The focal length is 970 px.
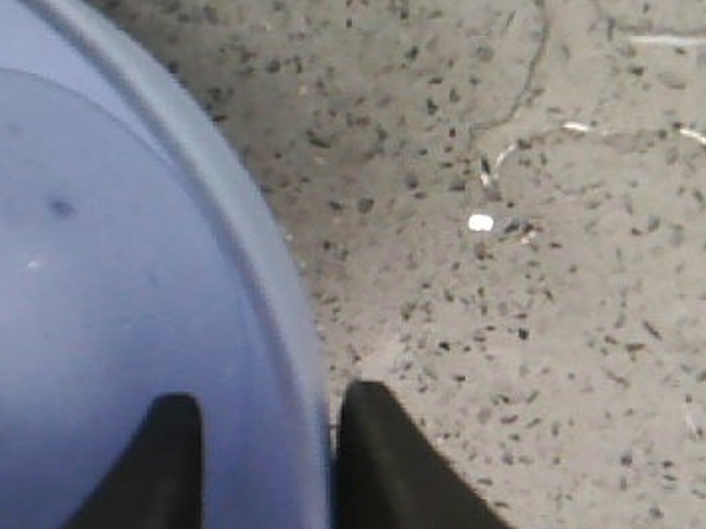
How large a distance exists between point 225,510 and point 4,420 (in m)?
0.044

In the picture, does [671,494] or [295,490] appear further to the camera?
[671,494]

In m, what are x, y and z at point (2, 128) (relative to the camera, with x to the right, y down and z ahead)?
(-0.060, -0.023, 0.162)

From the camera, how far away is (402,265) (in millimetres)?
173

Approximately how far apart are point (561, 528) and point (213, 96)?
97 millimetres

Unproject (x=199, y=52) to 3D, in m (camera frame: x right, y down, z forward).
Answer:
(-0.027, -0.038, 0.170)

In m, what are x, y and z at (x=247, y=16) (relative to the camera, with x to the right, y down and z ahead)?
(-0.018, -0.043, 0.168)

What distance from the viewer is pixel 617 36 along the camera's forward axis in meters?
0.160

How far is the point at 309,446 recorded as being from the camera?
10.2 centimetres

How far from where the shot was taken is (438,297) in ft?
0.567

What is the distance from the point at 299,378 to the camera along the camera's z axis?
10.2 cm

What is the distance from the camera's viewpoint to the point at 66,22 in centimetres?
11.0

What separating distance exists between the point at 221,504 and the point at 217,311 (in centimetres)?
3.3

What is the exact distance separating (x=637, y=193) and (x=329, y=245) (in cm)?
5.2

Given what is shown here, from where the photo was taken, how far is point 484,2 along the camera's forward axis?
162 millimetres

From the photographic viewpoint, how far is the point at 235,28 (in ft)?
0.553

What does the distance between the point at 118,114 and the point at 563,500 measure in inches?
3.98

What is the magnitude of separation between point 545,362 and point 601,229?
25 mm

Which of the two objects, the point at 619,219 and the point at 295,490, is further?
the point at 619,219

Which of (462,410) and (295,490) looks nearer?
(295,490)

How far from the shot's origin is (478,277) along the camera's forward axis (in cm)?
17.1
